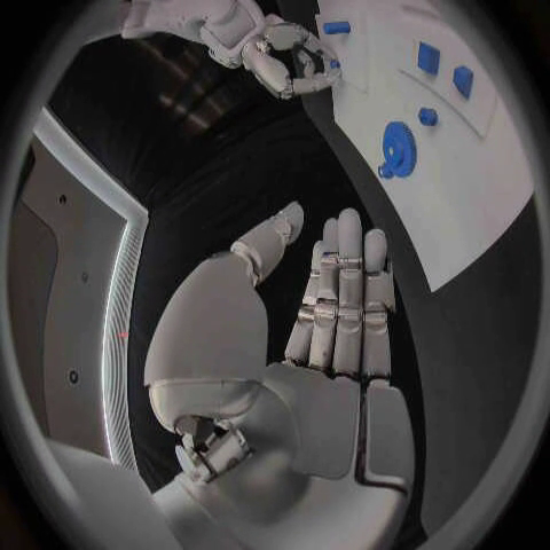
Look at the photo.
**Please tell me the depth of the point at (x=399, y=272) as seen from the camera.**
roughly 26.2 cm

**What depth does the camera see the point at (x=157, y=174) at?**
roughly 103.7 cm

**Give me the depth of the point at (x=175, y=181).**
roughly 123.5 cm

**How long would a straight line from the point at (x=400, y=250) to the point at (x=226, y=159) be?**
roughly 129.8 cm

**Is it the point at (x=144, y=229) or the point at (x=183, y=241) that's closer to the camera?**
the point at (x=183, y=241)

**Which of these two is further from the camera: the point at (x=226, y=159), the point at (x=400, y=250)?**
the point at (x=226, y=159)

